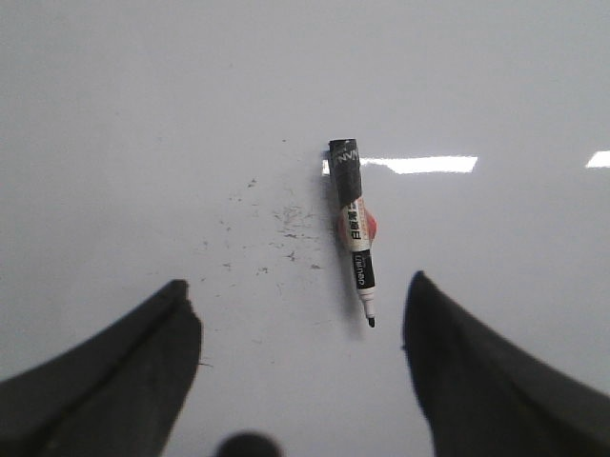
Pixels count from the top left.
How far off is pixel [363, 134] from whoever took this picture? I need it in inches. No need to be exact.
14
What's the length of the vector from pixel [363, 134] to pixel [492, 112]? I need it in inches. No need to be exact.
4
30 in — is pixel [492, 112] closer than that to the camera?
yes
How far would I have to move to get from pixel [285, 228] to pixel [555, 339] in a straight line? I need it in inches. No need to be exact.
9
